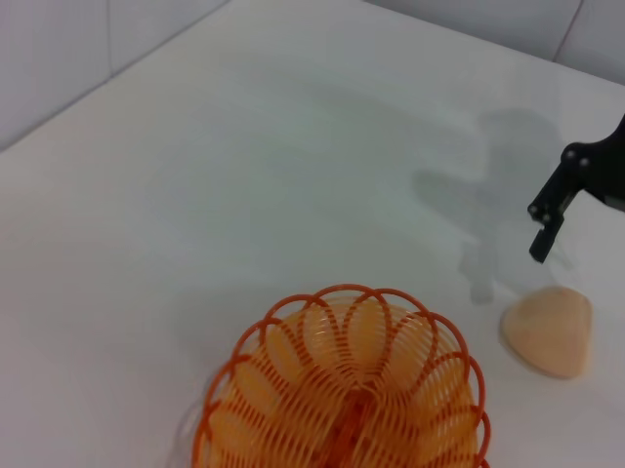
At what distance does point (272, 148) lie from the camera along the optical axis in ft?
1.690

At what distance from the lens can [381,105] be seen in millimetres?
601

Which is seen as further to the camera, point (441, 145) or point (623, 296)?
point (441, 145)

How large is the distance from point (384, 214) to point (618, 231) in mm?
212

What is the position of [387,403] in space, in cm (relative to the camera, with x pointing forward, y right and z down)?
(33.5, 4.6, 9.4)

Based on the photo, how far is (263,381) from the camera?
0.329 m

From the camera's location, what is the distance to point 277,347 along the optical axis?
344mm

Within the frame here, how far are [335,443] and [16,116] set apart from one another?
333mm

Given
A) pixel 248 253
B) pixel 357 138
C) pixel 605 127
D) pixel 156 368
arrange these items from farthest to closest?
pixel 605 127, pixel 357 138, pixel 248 253, pixel 156 368

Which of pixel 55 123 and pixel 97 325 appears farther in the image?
pixel 55 123

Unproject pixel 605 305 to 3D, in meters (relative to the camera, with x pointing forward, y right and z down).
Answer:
(0.449, 0.224, 0.052)

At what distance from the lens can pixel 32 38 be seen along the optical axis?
0.431m

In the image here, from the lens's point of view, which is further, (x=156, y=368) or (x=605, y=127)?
(x=605, y=127)

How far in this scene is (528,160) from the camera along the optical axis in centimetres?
57.5

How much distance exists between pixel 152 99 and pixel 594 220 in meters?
0.404

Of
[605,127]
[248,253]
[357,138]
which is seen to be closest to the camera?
[248,253]

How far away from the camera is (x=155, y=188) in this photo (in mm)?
451

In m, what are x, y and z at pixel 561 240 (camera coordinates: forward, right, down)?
(0.496, 0.211, 0.003)

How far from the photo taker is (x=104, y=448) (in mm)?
304

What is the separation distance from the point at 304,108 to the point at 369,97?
0.264ft

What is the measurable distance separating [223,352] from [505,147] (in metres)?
0.367

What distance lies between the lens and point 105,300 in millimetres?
370

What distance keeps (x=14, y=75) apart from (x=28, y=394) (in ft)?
0.772
